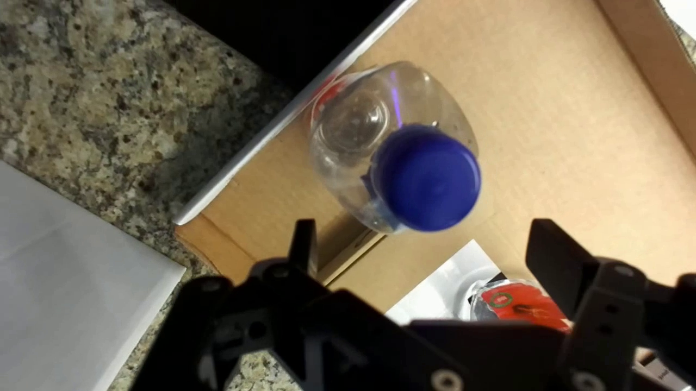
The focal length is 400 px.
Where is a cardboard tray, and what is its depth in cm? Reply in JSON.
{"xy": [566, 74], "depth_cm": 29.6}
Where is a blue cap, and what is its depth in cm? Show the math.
Position in the image: (426, 172)
Edge pixels: (387, 138), (465, 216)
Span in the image = √((465 − 387)² + (216 − 138)²) = 110 px
Actual span ≈ 3.3 cm
Depth = focal length × actual span ÷ span in the image = 400 × 3.3 ÷ 110 = 12.0 cm
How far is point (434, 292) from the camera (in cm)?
30.7
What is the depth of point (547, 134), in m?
0.308
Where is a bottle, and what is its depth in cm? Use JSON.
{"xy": [395, 150], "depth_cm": 11.8}
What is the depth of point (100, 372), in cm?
18.8
